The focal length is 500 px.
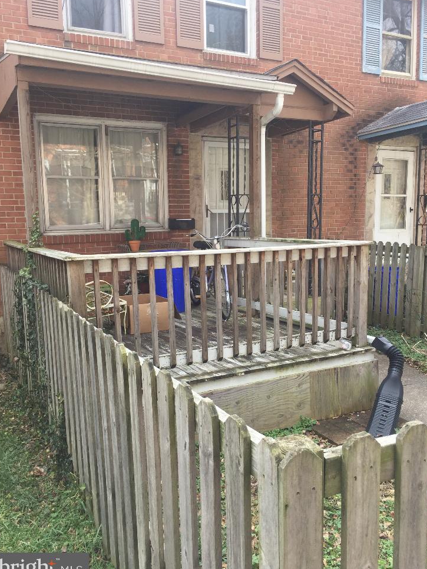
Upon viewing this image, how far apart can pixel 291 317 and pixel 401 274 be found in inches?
119

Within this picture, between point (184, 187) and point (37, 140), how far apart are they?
2.39 metres

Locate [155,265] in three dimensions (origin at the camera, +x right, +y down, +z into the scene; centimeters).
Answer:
(-46, -16, 403)

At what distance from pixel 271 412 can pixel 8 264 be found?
13.4 feet

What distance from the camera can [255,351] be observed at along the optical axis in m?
4.66

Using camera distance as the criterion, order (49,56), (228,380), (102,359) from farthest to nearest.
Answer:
(49,56), (228,380), (102,359)

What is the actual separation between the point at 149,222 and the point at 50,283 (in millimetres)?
3990

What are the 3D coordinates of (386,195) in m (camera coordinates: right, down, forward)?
(3.63, -1.88, 10.44)

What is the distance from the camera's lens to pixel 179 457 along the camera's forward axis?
183 centimetres

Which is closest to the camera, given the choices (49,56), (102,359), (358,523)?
(358,523)

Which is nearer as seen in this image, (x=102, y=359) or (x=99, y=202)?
(x=102, y=359)

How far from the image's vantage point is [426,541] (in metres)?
1.48

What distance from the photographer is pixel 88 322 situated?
2768 mm

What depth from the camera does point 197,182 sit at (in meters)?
8.40

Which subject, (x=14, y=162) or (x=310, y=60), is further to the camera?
(x=310, y=60)

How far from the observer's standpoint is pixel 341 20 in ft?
31.2

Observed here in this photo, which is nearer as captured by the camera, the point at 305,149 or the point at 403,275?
the point at 403,275

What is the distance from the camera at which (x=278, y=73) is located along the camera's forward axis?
7156mm

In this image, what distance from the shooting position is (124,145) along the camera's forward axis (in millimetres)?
7876

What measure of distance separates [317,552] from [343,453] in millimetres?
273

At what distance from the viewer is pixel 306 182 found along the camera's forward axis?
31.1ft

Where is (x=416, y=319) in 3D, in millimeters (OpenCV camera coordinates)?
(2810, 482, 6902)

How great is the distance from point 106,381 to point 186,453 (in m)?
0.87
